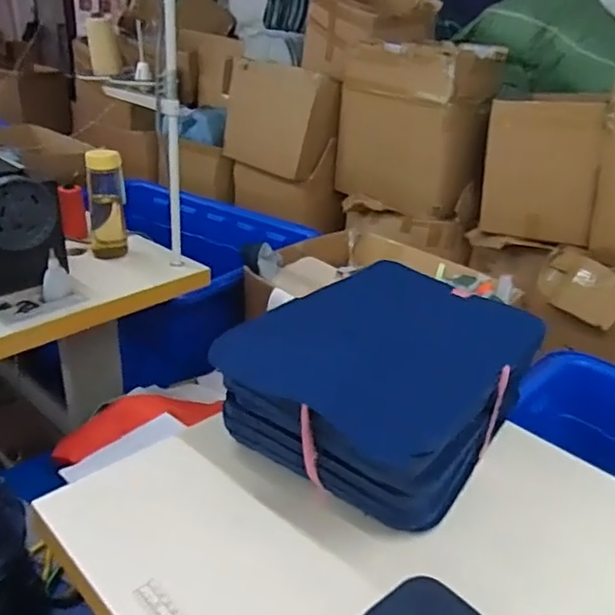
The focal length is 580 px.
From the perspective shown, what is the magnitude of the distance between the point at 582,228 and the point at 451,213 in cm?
52.8

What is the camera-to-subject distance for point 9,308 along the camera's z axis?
98.3 centimetres

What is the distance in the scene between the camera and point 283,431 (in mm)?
618

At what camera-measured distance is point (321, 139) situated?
2779mm

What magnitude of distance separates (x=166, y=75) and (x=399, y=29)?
1.993 m

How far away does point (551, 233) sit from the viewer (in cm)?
229.5

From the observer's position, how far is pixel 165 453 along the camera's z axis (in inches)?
25.36

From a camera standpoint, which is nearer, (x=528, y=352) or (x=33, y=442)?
(x=528, y=352)

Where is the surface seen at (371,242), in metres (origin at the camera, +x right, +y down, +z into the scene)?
(0.185, -0.188, 1.682)

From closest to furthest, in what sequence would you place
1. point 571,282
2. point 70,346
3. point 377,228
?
point 70,346
point 571,282
point 377,228

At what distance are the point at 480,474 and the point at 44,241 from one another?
76.4 centimetres

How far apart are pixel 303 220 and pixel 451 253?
795 millimetres

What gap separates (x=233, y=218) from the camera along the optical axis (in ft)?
6.577

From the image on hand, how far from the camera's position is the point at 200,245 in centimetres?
203.1

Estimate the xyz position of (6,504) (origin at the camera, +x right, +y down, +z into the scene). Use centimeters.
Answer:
(-33.2, 21.7, 64.1)

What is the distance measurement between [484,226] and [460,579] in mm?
2071

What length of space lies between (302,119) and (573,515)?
7.934ft

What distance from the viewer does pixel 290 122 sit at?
280.0 cm

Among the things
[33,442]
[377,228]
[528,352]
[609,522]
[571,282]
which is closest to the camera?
[609,522]

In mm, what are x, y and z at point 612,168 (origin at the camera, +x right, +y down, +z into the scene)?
(1061, -484, 2023)

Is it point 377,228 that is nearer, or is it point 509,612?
point 509,612

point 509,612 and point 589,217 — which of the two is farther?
point 589,217

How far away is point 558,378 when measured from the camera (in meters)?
1.202
